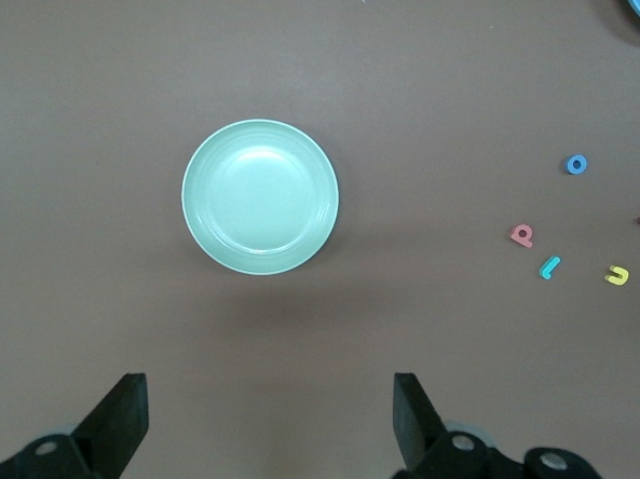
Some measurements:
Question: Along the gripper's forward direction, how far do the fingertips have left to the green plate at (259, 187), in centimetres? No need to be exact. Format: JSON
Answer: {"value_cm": 39}

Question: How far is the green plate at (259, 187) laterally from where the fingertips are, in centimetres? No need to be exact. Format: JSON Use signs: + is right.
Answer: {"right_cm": -4}

